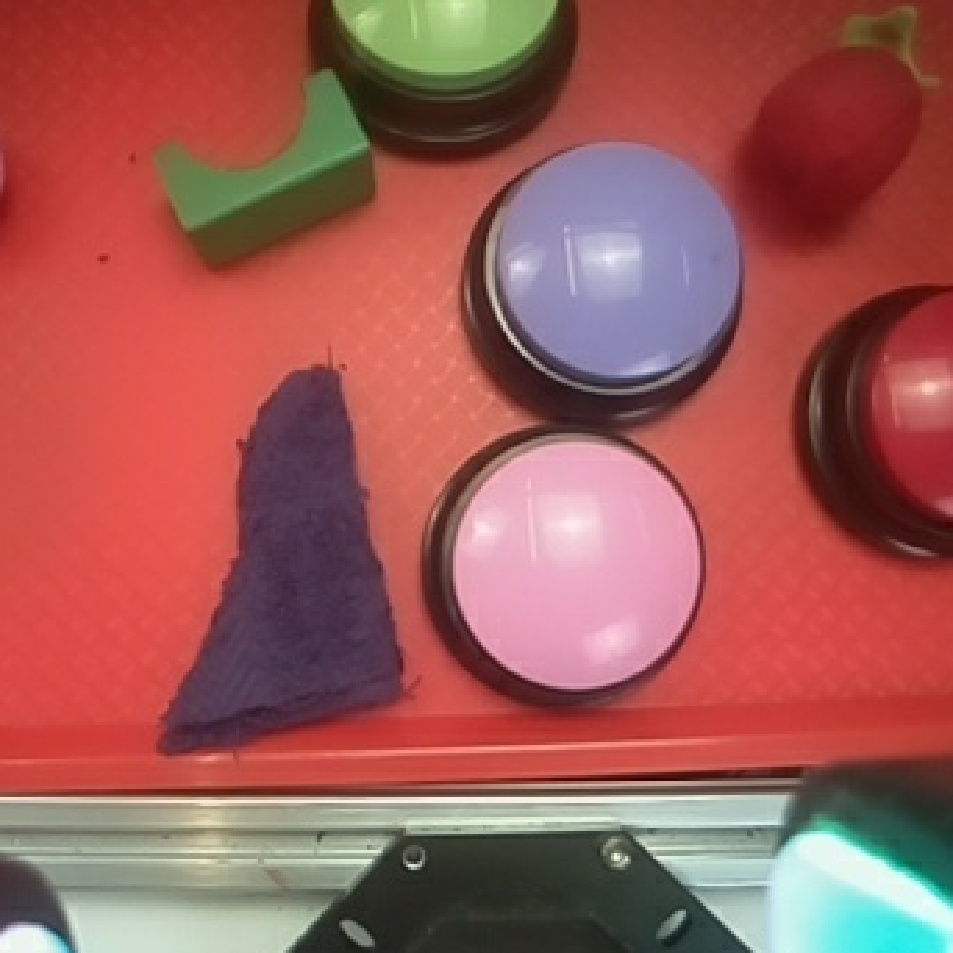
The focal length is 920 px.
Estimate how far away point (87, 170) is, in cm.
30.1
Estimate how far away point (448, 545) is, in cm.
26.7
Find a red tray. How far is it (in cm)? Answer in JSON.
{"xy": [62, 515], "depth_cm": 29.5}
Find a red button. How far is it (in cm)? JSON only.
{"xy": [951, 415], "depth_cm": 26.2}
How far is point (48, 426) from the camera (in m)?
0.30
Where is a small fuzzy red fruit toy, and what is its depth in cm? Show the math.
Pixel: (829, 129)
Opposite edges: (767, 190), (910, 62)
Size in pixels = sqrt((910 - 767)**2 + (190 - 62)**2) = 192 px
True size ~ 5.6 cm
Distance = focal length * true size / size in pixels = 920 * 5.6 / 192 = 26.8 cm
